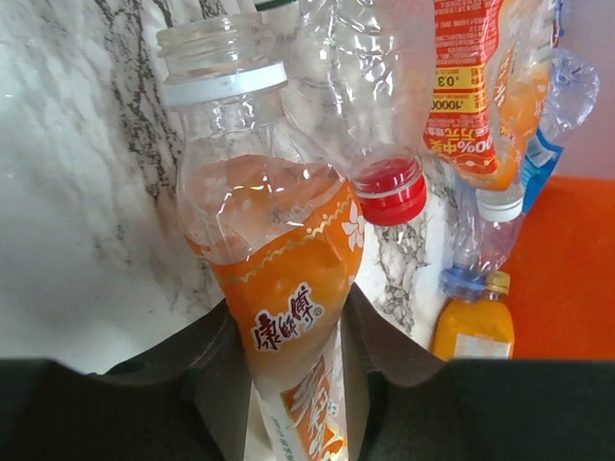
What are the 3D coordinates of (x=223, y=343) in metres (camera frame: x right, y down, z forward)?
(-0.018, 0.025, 0.091)

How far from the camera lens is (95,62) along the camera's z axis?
120mm

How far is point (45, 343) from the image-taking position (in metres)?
0.127

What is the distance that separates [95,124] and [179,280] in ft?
0.202

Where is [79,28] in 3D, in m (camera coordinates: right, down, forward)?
(-0.063, -0.056, 0.116)

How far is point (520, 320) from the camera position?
0.355m

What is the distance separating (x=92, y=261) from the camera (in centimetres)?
13.2

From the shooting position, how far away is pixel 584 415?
0.102 ft

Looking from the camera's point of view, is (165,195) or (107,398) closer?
(107,398)

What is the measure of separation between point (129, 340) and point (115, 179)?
0.057m

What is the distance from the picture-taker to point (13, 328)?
4.70 inches

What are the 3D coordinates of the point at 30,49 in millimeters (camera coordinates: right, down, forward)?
(-72, -47, 109)

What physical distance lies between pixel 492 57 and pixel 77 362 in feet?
0.666

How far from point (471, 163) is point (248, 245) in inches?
6.23

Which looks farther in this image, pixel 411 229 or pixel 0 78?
pixel 411 229

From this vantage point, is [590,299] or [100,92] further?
[590,299]

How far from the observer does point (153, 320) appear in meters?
0.152

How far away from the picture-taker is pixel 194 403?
6.9cm

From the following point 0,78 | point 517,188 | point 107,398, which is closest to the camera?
point 107,398

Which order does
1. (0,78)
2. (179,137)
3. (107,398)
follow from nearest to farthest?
(107,398)
(0,78)
(179,137)

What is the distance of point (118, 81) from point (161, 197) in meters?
0.038

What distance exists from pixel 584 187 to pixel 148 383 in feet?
1.276

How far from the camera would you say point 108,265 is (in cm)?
13.6
